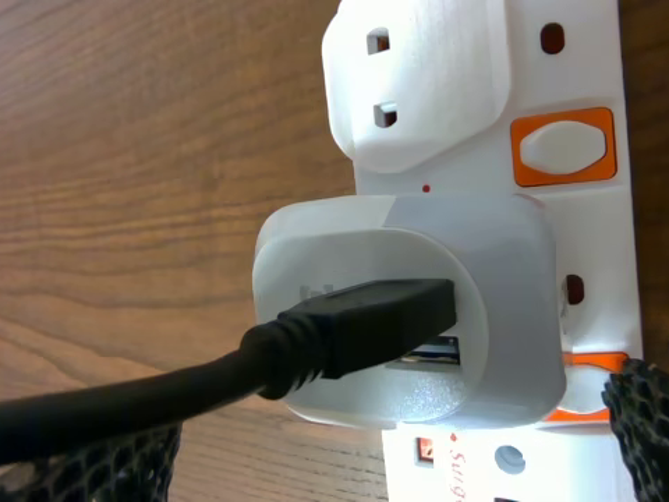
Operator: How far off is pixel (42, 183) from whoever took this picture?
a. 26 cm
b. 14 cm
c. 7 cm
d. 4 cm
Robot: a.
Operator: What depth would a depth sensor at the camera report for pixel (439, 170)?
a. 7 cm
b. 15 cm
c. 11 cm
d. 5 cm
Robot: c.
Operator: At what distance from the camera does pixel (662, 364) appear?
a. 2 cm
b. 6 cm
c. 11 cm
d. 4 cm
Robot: c.
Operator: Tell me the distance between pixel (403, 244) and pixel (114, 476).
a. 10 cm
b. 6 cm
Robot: b.
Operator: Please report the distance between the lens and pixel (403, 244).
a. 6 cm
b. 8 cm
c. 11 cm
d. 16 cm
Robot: b.
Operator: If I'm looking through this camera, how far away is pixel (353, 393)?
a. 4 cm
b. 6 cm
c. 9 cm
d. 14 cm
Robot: c.
